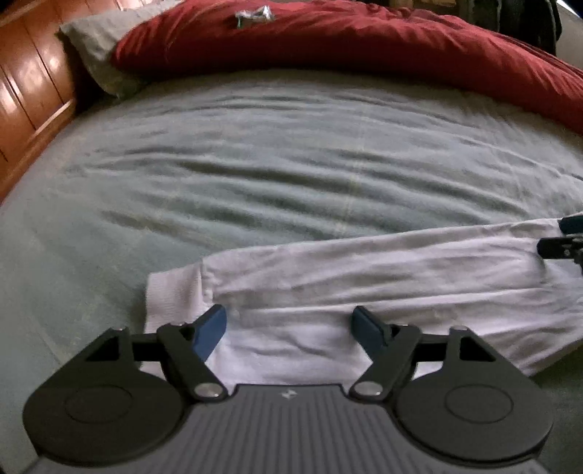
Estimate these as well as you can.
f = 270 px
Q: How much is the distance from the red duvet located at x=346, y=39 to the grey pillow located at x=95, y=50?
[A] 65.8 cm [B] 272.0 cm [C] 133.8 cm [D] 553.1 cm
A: [A]
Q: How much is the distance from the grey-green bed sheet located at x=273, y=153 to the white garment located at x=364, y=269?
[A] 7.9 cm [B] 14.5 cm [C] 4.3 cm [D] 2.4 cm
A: [B]
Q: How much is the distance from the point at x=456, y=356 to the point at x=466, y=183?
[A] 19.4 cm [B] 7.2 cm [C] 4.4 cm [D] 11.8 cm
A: [A]
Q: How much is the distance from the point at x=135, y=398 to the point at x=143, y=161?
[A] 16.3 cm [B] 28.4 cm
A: [B]
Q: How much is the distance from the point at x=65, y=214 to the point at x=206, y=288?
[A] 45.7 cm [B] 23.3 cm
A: [B]
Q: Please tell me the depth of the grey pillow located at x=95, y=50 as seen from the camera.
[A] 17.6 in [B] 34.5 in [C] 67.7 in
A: [A]
